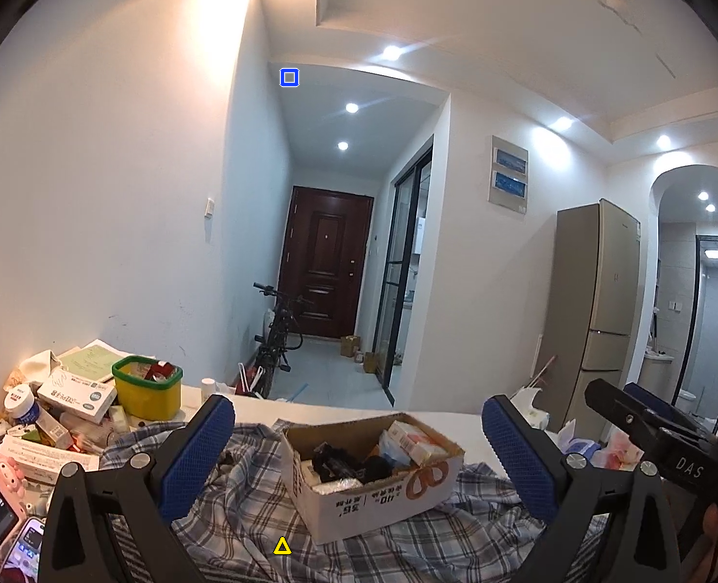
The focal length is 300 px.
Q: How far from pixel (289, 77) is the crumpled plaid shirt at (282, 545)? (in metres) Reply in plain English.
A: The distance from the crumpled plaid shirt at (282, 545) to pixel (289, 77) is 2.4 meters.
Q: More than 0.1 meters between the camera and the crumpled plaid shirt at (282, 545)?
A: Yep
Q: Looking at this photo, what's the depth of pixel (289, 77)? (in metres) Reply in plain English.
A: From the lens, pixel (289, 77) is about 1.7 meters away.
